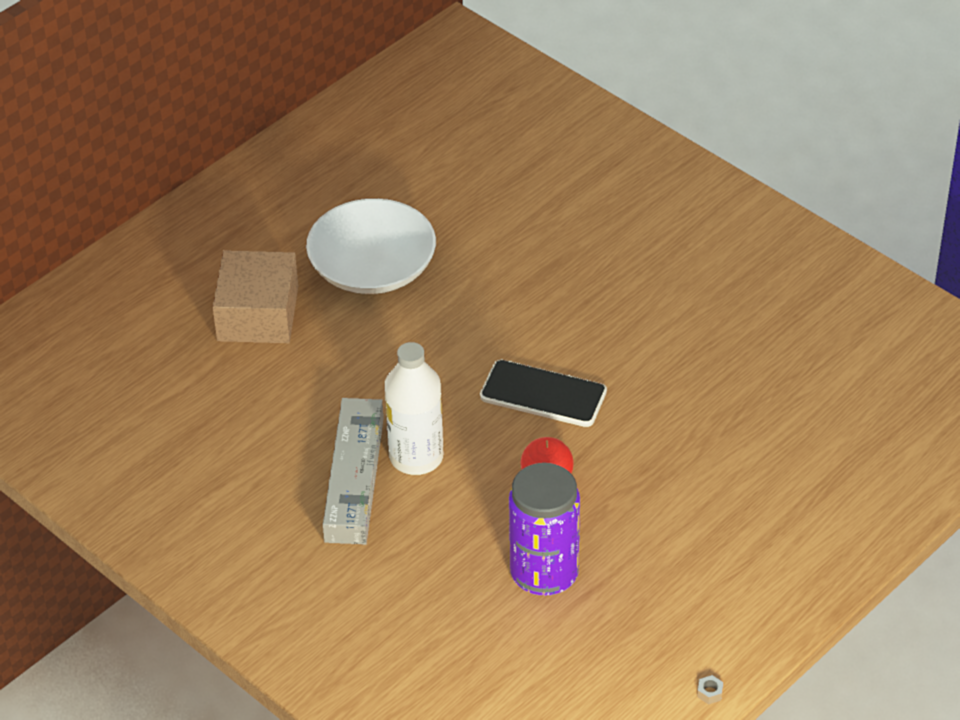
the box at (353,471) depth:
10ft.
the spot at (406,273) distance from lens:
11ft.
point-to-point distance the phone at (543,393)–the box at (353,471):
1ft.
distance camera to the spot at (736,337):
10ft.
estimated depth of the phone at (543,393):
10ft.
